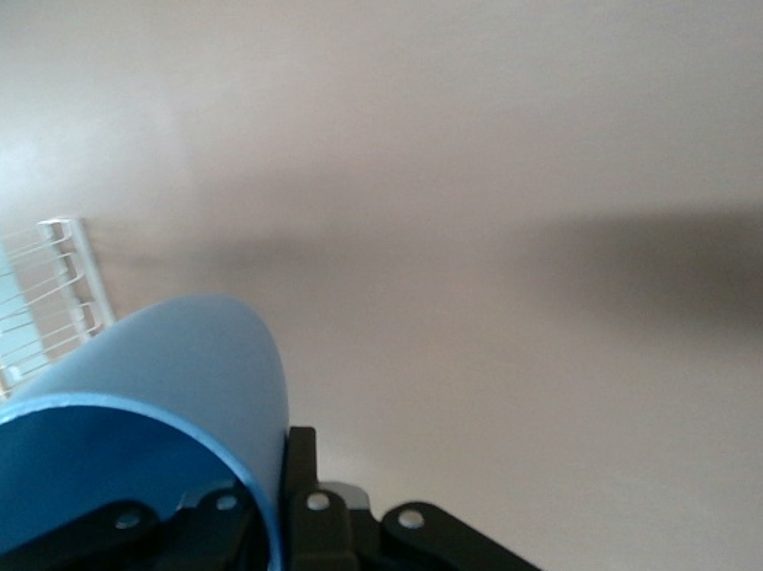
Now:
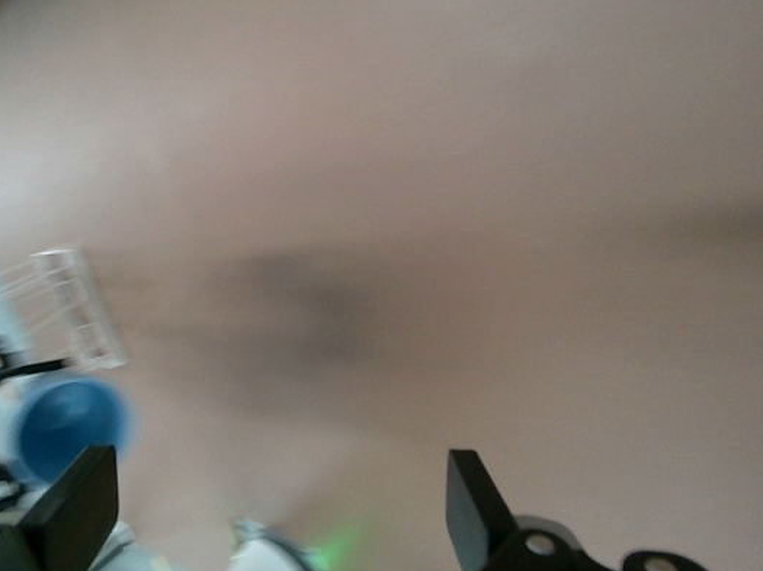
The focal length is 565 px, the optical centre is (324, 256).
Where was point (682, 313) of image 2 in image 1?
out of view
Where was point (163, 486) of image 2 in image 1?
hidden
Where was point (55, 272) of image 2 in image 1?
[56, 242]
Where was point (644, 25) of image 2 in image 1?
out of view
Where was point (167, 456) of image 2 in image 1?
hidden
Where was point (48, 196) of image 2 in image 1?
[50, 159]
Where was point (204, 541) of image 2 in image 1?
hidden
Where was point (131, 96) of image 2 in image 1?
[135, 43]
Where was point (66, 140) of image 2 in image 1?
[68, 95]
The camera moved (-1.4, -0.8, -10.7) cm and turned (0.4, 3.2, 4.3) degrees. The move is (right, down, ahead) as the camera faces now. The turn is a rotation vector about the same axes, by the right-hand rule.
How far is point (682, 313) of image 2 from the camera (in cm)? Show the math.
Same point in image 1: out of view, so can't triangulate
Estimated depth ≈ 40.4 cm
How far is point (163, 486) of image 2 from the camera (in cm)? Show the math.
Same point in image 1: hidden, so can't triangulate
Estimated depth ≈ 115.1 cm
